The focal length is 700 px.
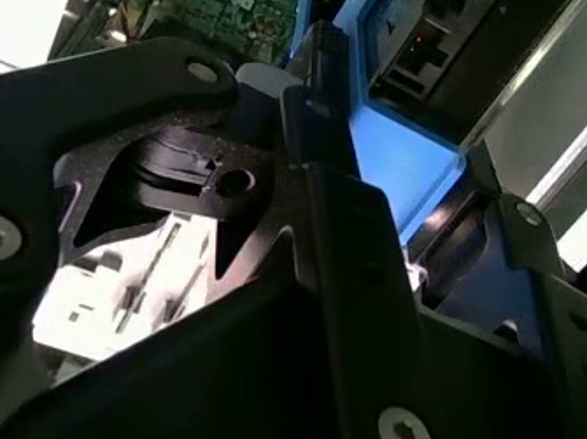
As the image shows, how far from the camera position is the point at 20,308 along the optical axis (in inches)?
2.71

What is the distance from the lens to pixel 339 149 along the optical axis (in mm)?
107

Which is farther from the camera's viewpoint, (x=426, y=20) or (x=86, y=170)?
(x=426, y=20)

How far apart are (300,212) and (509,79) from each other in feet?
0.199

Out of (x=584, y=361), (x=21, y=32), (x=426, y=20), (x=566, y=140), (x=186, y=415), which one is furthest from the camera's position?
(x=566, y=140)

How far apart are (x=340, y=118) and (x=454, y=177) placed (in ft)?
0.111

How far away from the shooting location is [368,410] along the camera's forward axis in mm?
68

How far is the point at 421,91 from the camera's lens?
0.133 m

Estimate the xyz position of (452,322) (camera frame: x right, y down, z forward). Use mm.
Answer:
(22, 14, 94)

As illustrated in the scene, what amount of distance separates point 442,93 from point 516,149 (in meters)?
0.277

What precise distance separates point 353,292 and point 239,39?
389 mm

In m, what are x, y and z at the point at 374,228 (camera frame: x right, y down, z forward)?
(0.011, 0.001, 0.092)

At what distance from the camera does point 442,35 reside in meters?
0.128

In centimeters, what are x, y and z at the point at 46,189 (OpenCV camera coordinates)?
(-2.7, -0.3, 7.7)

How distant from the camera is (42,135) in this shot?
83 mm

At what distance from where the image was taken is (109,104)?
9.2cm

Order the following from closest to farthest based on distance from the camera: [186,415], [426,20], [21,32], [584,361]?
[186,415]
[584,361]
[426,20]
[21,32]

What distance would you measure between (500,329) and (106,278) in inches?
20.34

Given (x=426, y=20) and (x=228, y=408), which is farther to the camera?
(x=426, y=20)

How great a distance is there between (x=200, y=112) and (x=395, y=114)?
45 millimetres

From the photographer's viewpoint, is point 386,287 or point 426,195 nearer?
point 386,287

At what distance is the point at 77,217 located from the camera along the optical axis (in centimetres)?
9.6

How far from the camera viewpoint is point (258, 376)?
75 mm
